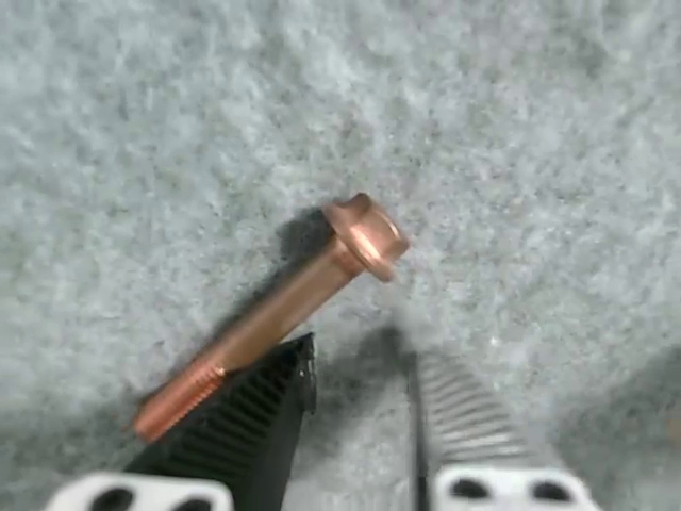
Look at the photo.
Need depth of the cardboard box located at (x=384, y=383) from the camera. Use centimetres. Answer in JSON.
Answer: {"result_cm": null}
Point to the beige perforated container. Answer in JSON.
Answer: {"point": null}
